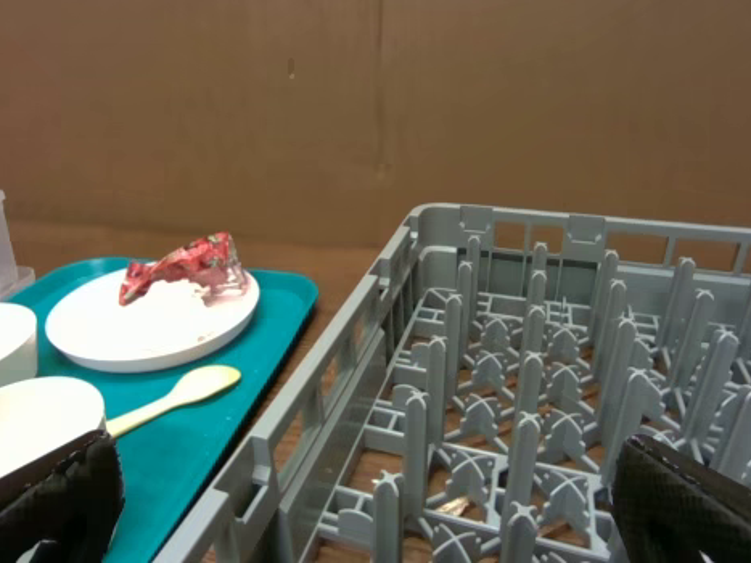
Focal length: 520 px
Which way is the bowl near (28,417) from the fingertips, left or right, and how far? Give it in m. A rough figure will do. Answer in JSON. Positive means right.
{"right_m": -0.17}
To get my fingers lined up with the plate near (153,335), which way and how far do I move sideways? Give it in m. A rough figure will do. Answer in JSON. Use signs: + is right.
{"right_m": -0.19}
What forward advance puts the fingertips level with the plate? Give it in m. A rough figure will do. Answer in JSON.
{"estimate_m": 0.32}
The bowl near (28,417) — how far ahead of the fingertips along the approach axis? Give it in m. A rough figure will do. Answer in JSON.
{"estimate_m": 0.13}
